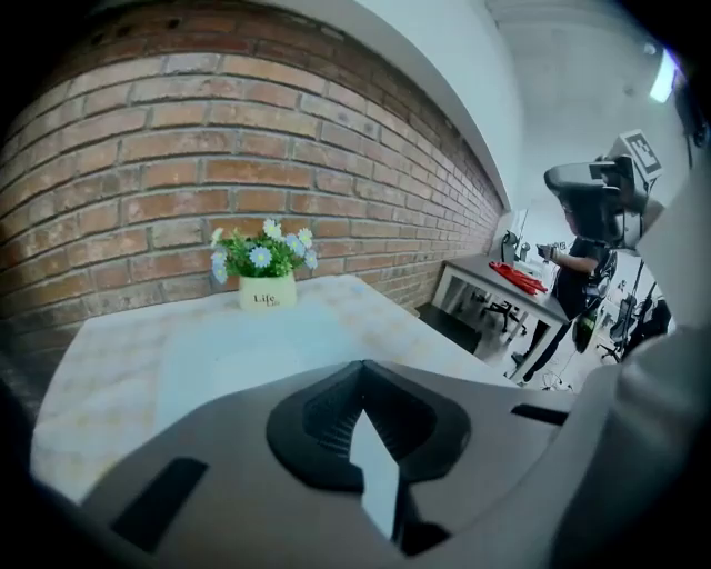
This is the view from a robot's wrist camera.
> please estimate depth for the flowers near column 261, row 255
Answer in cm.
25.7 cm
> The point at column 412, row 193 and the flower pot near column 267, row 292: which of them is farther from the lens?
the point at column 412, row 193
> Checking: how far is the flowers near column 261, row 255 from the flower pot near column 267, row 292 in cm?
8.4 cm
